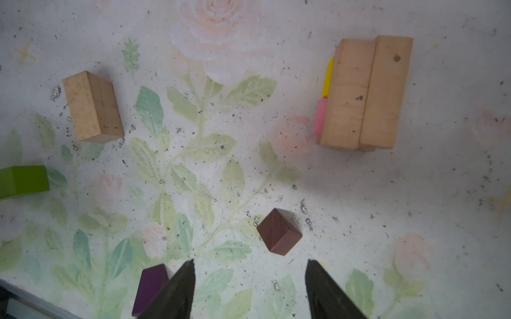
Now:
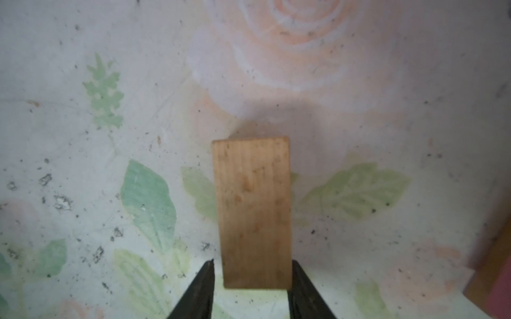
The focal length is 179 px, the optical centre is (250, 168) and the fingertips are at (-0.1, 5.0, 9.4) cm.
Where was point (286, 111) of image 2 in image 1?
[215, 54]
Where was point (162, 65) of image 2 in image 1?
[158, 38]
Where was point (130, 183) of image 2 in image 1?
[140, 98]
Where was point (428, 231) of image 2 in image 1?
[290, 108]
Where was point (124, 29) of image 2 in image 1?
[142, 25]
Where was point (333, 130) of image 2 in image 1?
[237, 61]
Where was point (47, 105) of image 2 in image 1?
[103, 62]
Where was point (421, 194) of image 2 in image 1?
[283, 89]
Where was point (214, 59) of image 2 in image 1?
[181, 33]
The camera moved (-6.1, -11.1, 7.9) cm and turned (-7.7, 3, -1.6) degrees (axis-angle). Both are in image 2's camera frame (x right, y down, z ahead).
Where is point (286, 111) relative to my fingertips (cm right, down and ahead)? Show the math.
Match in image 1: (215, 54)
Lens distortion: small, but non-square pixels can throw off triangulation
Depth ~ 9.0 cm
Right of the camera ~ 1.8 cm
Down from the camera ~ -2.7 cm
From the fingertips = (right, down, depth) - fingertips = (1.8, -2.7, 9.0) - (-0.1, 5.0, 9.4) = (1.9, -7.7, -0.4) cm
Between the fingers? no
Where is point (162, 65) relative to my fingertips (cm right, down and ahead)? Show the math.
Match in image 1: (158, 38)
Lens distortion: small, but non-square pixels can throw off triangulation
Depth ~ 9.1 cm
Right of the camera ~ -4.5 cm
Down from the camera ~ -4.9 cm
From the fingertips = (right, down, depth) - fingertips = (-4.5, -4.9, 9.1) - (-0.1, 5.0, 9.4) = (-4.4, -9.9, -0.3) cm
Between the fingers? no
